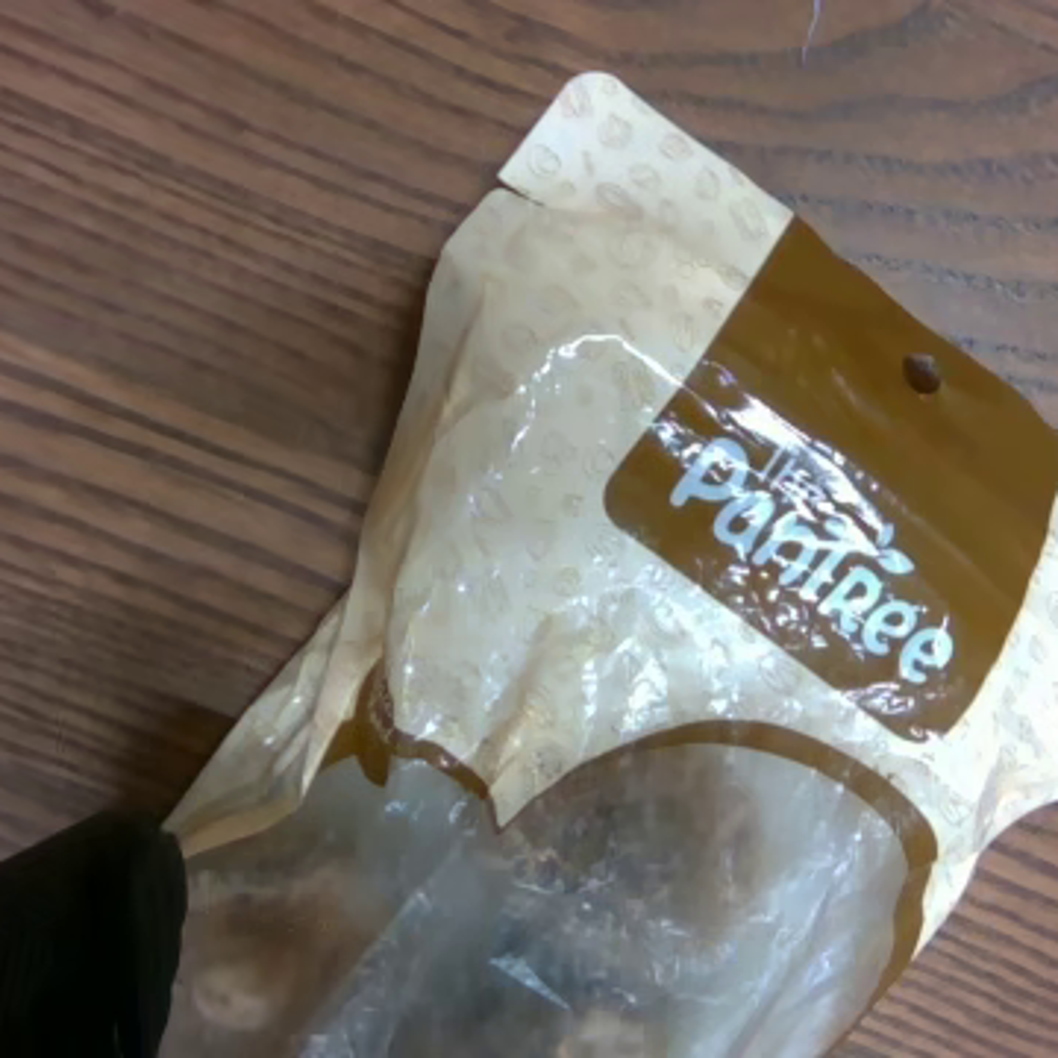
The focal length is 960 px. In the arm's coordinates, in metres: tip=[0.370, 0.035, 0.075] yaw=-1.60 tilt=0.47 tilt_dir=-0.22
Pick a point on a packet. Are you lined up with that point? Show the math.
Packet: at (759, 621)
Where the gripper would land: (586, 749)
Gap right in the image ≈ 0.027 m
Gap up in the image ≈ 0.020 m
Image right, in the arm's axes = (cos(yaw), sin(yaw)) = (cos(-1.60), sin(-1.60)) = (-0.029, -1.000)
Image up, in the arm's axes = (-sin(yaw), cos(yaw)) = (1.000, -0.029)
Move = gap right × image right + gap up × image up = 0.027 × (-0.029, -1.000) + 0.020 × (1.000, -0.029) = (0.019, -0.028) m
Goal = tip + move = (0.370, 0.035) + (0.019, -0.028) = (0.389, 0.007) m
Distance to move = √(0.019² + (-0.028)²) = 0.034 m
Lined up (within 0.02 m)? 0.034 ≥ 0.02, so no
